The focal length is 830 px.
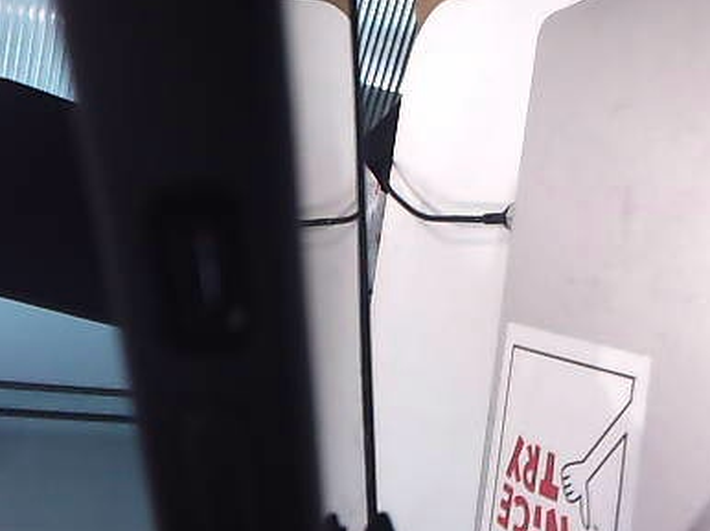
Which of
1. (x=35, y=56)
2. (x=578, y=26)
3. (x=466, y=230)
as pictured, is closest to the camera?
(x=578, y=26)

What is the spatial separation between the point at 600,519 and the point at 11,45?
2.532 meters

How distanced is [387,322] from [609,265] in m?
0.244

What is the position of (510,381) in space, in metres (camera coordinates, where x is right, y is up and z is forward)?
(0.062, -0.047, 0.335)

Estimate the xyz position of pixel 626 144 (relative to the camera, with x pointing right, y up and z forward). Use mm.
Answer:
(93, 42, 281)

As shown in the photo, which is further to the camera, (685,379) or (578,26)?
(578,26)

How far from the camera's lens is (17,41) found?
2.454 metres

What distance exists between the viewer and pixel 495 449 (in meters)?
0.340

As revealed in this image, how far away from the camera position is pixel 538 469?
31.0 centimetres

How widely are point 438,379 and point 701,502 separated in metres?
0.213

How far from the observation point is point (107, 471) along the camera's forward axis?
11.372ft

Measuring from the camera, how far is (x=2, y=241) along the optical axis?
1.337 meters

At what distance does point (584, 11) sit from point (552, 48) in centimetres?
2.3

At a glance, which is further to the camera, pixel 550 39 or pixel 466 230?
pixel 466 230

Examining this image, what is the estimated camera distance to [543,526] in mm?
302

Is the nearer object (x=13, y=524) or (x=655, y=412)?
(x=655, y=412)

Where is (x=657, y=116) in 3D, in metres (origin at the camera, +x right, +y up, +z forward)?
(0.099, 0.049, 0.268)

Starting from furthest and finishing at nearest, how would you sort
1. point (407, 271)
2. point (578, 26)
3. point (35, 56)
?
1. point (35, 56)
2. point (407, 271)
3. point (578, 26)

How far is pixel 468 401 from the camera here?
0.404m

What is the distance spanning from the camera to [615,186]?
0.284m

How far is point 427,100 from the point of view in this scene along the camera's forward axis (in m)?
0.503

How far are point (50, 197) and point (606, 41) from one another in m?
1.236

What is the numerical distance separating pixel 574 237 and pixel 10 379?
342.7 cm
